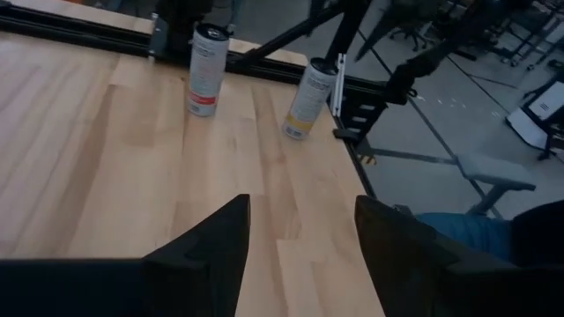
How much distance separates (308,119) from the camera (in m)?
0.550

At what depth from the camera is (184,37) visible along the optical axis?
608 millimetres

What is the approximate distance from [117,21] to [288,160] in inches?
21.27

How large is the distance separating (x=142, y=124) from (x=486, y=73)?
201.62 inches

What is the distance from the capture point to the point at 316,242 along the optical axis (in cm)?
43.5

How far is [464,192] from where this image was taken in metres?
2.127

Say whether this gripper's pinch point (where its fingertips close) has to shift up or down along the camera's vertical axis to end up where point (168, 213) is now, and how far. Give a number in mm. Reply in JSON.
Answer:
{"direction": "down", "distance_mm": 53}

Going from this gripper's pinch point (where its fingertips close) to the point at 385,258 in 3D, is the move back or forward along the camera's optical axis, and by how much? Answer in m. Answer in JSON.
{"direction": "back", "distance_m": 0.026}

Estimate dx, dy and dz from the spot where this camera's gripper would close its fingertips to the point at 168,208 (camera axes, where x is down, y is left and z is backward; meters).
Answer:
(0.046, 0.170, -0.287)

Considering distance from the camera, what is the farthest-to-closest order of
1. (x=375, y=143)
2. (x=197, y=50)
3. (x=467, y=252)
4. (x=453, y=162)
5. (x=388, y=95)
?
(x=453, y=162), (x=375, y=143), (x=388, y=95), (x=197, y=50), (x=467, y=252)

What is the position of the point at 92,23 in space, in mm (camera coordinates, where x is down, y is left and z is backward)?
(-301, 416, -616)

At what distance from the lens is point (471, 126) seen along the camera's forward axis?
2942mm

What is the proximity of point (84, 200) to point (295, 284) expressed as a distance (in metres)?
0.298

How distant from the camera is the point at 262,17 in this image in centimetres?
322.0

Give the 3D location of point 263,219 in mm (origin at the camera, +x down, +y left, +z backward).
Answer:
(88, 30, -432)

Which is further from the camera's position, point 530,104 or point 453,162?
point 530,104

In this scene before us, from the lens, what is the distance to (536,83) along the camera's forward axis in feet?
13.656

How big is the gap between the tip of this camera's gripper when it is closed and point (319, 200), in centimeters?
39.1

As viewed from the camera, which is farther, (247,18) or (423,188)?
(247,18)

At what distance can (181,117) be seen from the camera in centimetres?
52.6

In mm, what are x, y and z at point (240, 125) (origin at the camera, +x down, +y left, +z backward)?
(-70, 86, -562)

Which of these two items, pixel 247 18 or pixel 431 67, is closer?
pixel 431 67

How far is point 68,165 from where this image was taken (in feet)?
1.289

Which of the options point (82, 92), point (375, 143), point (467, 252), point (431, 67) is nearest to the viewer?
point (467, 252)

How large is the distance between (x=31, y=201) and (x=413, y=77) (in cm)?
85.3

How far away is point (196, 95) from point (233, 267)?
47.9cm

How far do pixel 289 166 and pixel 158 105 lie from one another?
269 millimetres
